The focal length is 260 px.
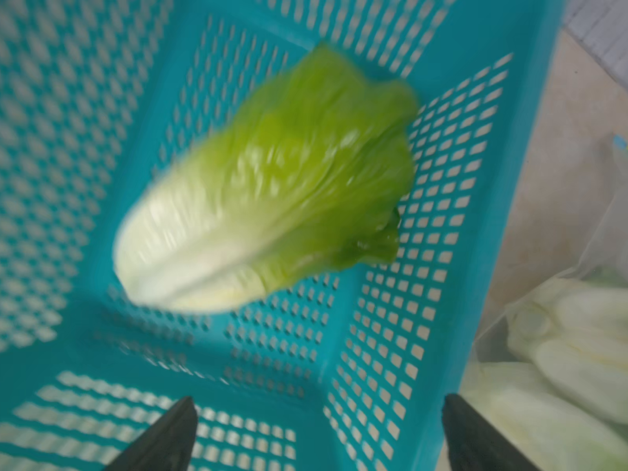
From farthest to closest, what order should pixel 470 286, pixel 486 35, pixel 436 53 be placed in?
pixel 436 53, pixel 486 35, pixel 470 286

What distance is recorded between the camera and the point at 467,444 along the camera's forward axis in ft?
0.240

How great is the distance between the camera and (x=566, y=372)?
0.178 metres

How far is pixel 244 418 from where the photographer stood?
0.188 m

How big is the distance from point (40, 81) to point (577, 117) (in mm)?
414

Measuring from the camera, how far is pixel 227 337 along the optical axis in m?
0.206

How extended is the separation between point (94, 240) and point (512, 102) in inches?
10.59

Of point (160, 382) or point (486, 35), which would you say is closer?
point (486, 35)

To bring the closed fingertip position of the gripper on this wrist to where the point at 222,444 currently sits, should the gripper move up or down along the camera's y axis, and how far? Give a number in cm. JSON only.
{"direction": "down", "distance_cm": 7.3}

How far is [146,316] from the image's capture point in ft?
0.656

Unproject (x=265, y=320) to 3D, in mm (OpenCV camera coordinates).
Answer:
(-38, 64, 209)

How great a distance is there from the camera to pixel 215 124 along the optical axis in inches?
8.27

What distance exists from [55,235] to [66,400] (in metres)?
0.093

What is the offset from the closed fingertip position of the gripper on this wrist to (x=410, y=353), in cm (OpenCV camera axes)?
(5.1, 0.8, 5.3)

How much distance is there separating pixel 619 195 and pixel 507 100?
242 mm

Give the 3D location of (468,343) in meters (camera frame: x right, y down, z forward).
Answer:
(0.073, 0.048, 0.120)

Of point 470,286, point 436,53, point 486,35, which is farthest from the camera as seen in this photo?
point 436,53

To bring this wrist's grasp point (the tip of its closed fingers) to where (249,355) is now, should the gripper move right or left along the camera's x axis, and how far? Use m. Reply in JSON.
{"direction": "left", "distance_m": 0.055}

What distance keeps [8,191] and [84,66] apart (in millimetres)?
73

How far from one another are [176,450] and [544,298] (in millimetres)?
272

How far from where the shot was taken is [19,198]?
0.143 meters

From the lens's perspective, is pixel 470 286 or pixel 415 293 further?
pixel 415 293

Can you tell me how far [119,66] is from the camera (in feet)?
0.574

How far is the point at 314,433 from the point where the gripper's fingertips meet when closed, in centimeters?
13.4

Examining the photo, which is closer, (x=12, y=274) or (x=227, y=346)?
(x=12, y=274)

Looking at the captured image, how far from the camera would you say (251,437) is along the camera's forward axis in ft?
0.589

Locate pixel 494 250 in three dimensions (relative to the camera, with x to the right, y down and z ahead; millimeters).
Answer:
(85, 7, 122)
